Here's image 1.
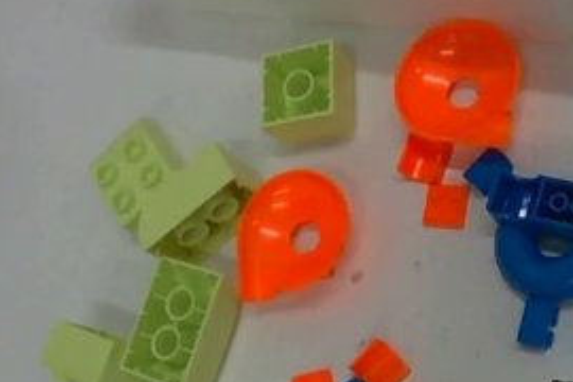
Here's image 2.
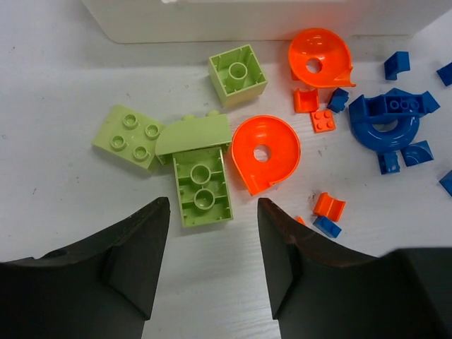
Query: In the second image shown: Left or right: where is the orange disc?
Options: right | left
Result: right
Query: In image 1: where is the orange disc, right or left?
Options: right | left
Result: right
